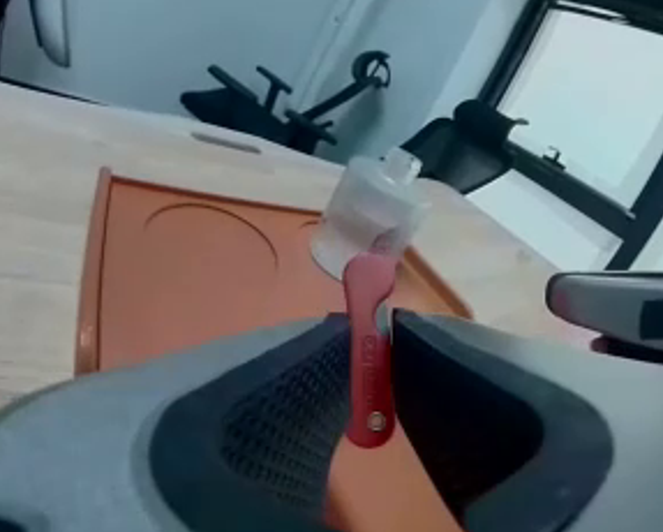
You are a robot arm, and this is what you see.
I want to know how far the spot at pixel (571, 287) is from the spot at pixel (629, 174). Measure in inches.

52.4 in

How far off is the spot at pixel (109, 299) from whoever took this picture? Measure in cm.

14.1 cm

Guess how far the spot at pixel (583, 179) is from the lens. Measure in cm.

116.5 cm

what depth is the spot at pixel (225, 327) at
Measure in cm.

16.5 cm

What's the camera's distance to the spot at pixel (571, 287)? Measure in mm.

167 mm

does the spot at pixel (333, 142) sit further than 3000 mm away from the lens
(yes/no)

no

